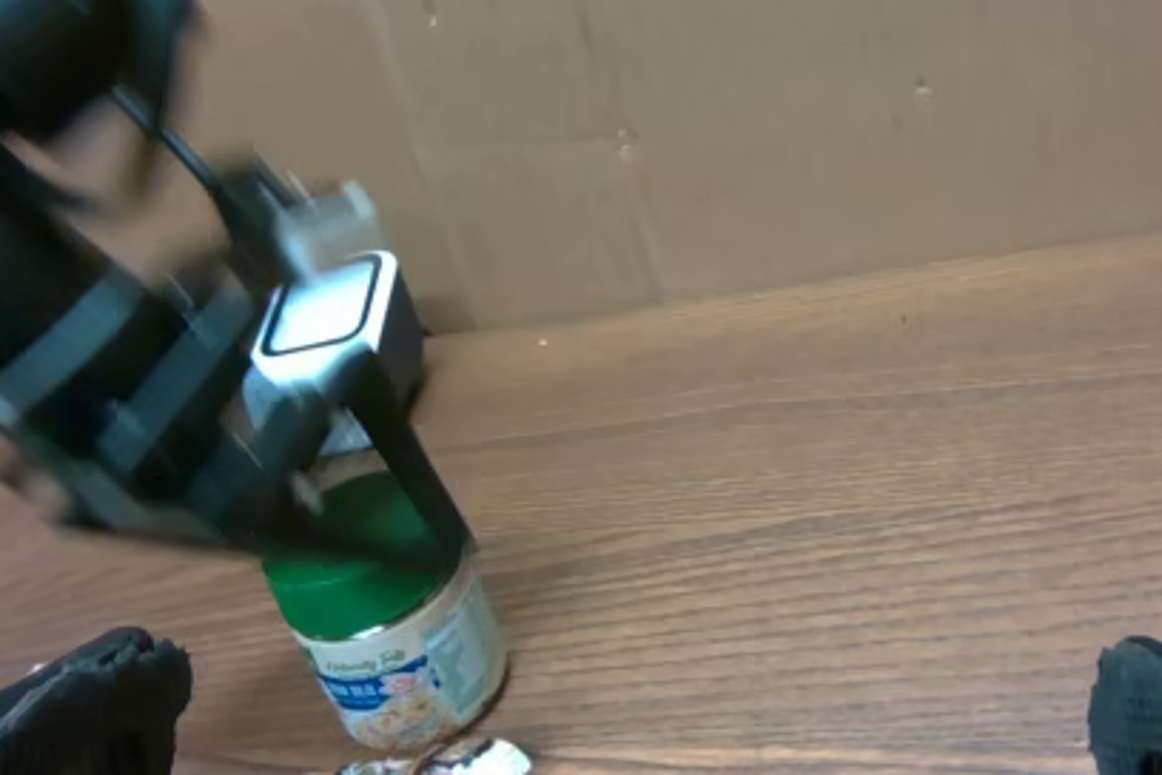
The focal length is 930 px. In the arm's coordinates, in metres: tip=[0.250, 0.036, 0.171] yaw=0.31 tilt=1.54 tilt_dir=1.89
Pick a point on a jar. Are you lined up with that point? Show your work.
Jar: pixel (394, 628)
Spot straight below the gripper: below the picture
Gap right in the picture: about -0.123 m
Gap up in the picture: about 0.167 m
Picture right, in the arm's axes = (cos(yaw), sin(yaw)) = (cos(0.31), sin(0.31)) = (0.952, 0.305)
Picture up, in the arm's axes = (-sin(yaw), cos(yaw)) = (-0.305, 0.952)
Move = gap right * picture right + gap up * picture up = -0.123 * (0.952, 0.305) + 0.167 * (-0.305, 0.952) = (-0.168, 0.121) m
Target = tip + move = (0.250, 0.036) + (-0.168, 0.121) = (0.082, 0.157) m
Distance to move = sqrt((-0.168)^2 + 0.121^2) = 0.207 m
Lined up (within 0.02 m)? 0.207 >= 0.02, so no
